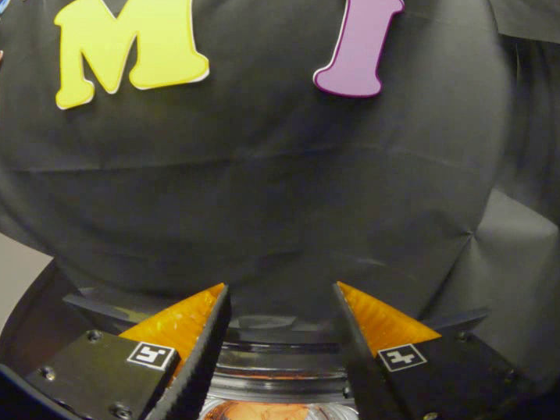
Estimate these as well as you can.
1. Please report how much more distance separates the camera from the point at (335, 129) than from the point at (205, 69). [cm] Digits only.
12.1
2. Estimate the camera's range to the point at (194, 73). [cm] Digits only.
34.0
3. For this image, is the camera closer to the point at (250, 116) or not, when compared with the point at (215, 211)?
yep
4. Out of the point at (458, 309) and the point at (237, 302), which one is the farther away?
point at (237, 302)
